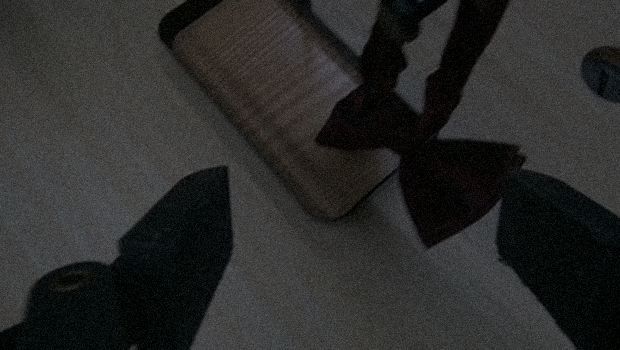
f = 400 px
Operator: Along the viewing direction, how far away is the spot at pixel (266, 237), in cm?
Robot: 27.5
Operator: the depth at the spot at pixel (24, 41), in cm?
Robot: 33.7
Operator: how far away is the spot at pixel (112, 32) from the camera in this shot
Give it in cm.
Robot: 33.2
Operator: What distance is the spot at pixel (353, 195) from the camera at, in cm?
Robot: 27.1
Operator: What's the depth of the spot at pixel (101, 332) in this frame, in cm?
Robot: 5.5
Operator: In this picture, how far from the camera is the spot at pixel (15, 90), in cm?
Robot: 32.4
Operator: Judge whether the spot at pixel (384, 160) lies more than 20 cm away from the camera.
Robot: Yep
